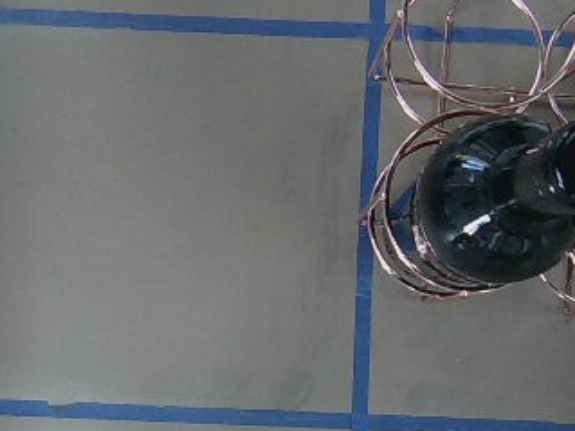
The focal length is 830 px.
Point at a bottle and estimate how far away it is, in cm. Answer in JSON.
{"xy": [507, 192], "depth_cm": 30.8}
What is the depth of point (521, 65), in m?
0.51
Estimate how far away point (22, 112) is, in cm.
50.8
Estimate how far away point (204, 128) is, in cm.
50.8
